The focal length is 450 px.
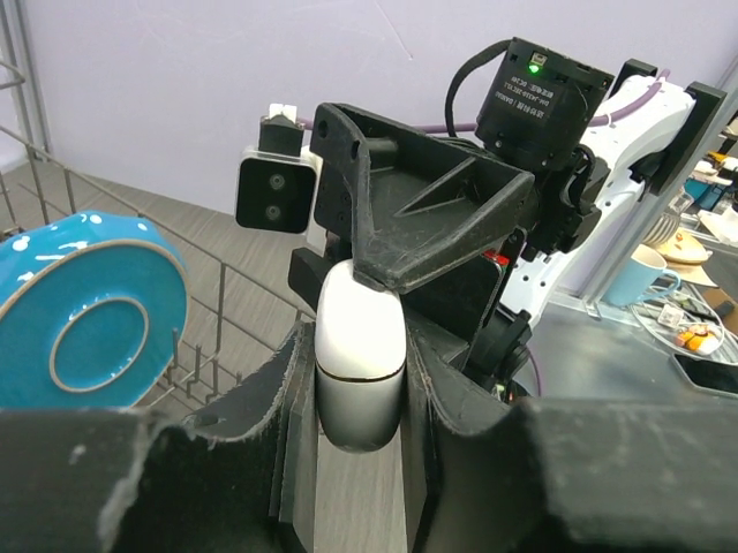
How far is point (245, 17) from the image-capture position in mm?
638

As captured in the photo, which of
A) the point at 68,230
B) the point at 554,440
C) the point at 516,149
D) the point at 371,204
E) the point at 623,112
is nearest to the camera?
the point at 554,440

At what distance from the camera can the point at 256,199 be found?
0.247 metres

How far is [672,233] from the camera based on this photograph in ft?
3.044

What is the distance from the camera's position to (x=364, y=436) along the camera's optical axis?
113 mm

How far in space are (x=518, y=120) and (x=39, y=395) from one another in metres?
0.358

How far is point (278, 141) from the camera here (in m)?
0.245

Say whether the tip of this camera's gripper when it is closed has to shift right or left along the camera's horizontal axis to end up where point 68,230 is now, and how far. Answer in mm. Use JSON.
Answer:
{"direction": "left", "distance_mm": 197}

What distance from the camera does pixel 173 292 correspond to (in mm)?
389

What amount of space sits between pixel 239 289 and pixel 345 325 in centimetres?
55.1

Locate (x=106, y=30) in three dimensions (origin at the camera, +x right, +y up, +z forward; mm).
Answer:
(-395, 373, 671)

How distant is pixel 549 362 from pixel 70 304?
60.3cm

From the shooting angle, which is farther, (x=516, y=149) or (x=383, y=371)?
(x=516, y=149)

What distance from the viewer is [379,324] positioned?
0.108 metres

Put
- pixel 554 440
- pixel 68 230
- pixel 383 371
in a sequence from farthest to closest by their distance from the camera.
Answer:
1. pixel 68 230
2. pixel 383 371
3. pixel 554 440

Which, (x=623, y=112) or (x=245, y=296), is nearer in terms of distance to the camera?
(x=623, y=112)

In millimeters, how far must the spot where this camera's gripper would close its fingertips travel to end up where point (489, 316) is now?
80

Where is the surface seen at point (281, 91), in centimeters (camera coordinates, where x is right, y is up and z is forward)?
(-13.5, 28.6, 68.8)

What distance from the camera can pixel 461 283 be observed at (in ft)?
0.624

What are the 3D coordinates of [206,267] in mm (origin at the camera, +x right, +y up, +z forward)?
(-235, 16, 651)

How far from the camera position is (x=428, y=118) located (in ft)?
2.240

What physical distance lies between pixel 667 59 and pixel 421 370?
0.706 m

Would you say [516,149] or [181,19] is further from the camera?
[181,19]

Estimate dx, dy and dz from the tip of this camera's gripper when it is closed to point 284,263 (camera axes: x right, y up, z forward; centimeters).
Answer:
(-12.9, 4.2, 55.2)

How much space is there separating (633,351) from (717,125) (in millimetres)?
357

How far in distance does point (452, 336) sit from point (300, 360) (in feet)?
0.334

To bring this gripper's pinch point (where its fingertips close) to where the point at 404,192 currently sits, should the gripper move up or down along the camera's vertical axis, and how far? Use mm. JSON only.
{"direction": "up", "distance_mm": 50}
